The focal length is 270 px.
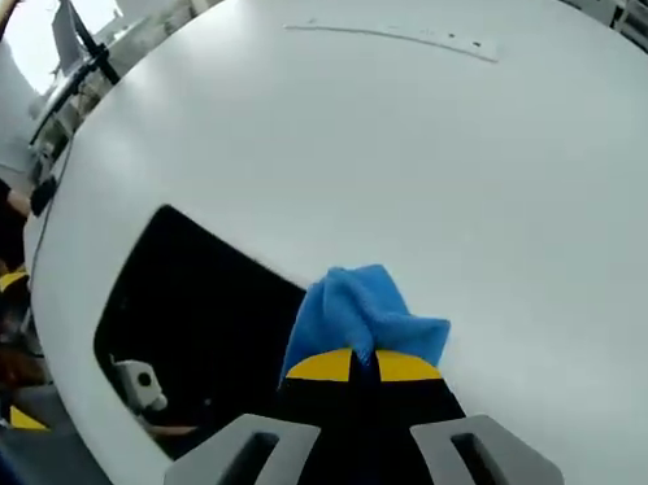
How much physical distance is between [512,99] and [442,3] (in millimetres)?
277

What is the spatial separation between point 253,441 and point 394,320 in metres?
0.079

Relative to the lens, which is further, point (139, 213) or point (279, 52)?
point (279, 52)

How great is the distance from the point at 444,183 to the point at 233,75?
0.279 meters

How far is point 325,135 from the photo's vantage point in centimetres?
20.3

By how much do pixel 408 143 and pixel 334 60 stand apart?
0.483 ft

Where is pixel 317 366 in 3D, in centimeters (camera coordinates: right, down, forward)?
(-0.3, 4.6, 9.4)

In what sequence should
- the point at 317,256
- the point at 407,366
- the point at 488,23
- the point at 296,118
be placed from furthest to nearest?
the point at 488,23 > the point at 296,118 > the point at 317,256 > the point at 407,366

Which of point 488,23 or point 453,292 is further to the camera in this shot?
point 488,23

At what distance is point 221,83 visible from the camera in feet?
0.907

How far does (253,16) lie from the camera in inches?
14.77

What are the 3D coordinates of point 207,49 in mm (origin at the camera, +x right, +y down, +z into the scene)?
(-207, -316, 346)

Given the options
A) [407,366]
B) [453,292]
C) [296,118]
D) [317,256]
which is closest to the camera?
[407,366]

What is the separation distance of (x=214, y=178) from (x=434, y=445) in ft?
0.737

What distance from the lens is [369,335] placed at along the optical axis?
0.115 meters

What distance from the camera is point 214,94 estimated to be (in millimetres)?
269

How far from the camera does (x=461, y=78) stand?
203mm

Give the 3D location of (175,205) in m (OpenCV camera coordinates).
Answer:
(-0.129, -0.030, 0.211)

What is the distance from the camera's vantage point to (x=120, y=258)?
0.679 feet

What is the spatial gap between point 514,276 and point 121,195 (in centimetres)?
36.4

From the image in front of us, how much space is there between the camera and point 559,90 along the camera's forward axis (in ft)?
0.583

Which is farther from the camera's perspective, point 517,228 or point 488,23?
point 488,23

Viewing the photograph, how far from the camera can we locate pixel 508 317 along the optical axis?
0.417 ft
